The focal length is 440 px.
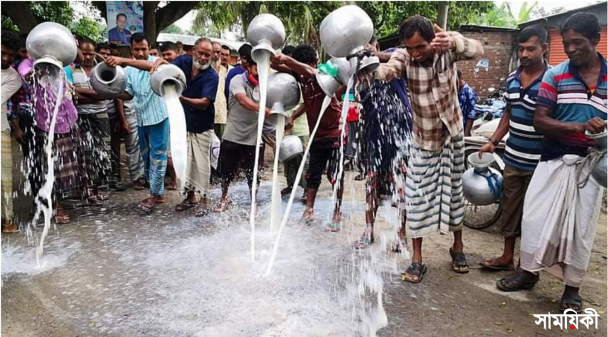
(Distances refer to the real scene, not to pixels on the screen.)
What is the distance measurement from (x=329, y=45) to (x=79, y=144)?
10.0ft

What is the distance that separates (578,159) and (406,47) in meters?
1.23

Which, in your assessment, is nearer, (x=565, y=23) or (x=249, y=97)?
(x=565, y=23)

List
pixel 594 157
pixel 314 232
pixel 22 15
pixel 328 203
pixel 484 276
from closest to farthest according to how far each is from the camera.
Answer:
pixel 594 157 → pixel 484 276 → pixel 314 232 → pixel 328 203 → pixel 22 15

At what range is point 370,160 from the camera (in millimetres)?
3641

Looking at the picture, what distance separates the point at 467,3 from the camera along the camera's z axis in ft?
40.7

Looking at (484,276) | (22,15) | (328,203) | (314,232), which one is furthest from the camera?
(22,15)

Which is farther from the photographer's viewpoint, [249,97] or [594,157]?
[249,97]

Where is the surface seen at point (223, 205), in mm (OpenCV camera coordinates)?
(-861, 398, 4730)

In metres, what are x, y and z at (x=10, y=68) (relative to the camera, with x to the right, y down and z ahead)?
(-2.48, -0.85, 3.76)

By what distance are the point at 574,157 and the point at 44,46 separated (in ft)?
11.8

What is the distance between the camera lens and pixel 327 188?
5.85 meters

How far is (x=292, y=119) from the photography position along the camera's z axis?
184 inches

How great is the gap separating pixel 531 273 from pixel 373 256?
43.6 inches

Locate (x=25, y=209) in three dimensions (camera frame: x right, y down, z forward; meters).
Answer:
(-2.86, 0.42, 4.58)

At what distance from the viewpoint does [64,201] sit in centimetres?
485

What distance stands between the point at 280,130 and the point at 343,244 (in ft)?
3.59

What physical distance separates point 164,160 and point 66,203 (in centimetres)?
126

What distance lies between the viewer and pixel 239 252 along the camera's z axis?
11.7 feet

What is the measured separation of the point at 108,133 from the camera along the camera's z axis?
5.23 metres

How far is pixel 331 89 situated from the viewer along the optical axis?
321 cm

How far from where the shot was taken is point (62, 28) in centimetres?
332
